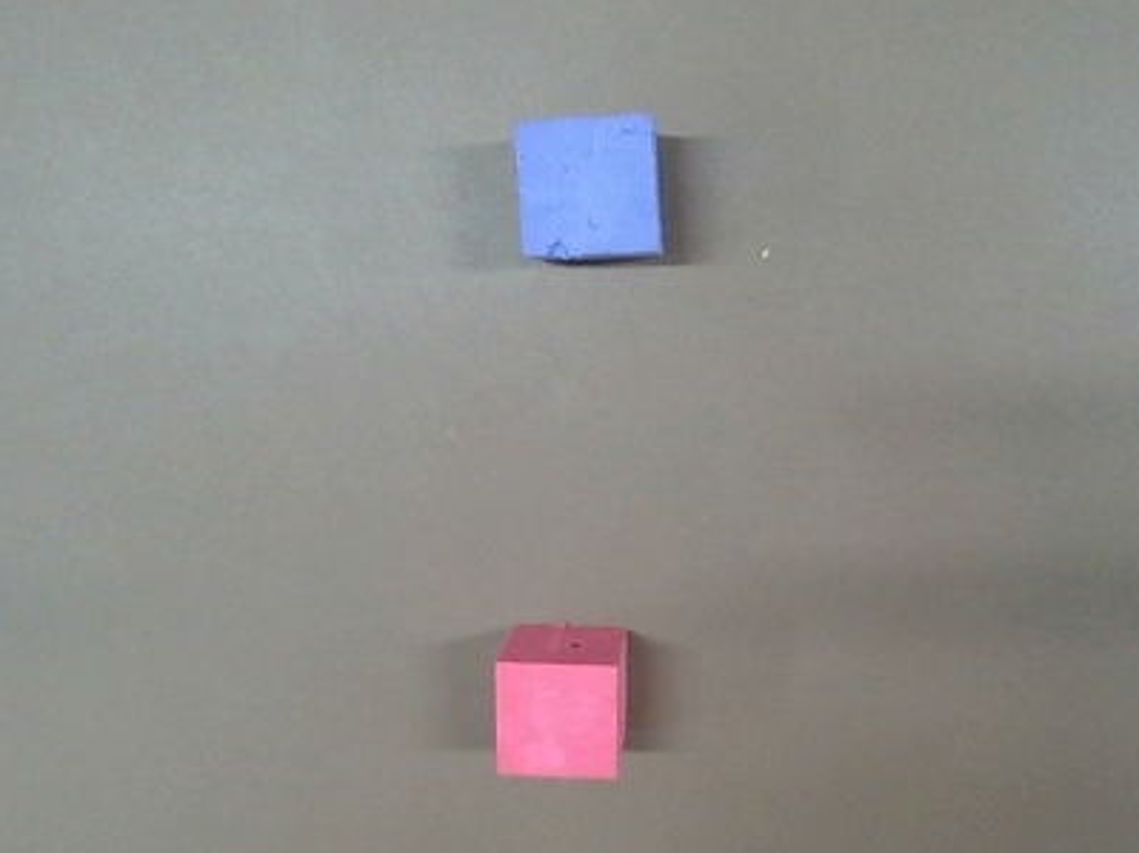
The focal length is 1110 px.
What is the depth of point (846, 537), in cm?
57.9
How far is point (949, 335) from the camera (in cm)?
55.6
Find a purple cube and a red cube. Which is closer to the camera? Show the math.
Purple cube: pixel (586, 189), depth: about 48.8 cm
Red cube: pixel (563, 700), depth: about 53.8 cm
Comparison: 48.8 < 53.8
Closer to the camera: purple cube
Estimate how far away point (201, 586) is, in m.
0.590
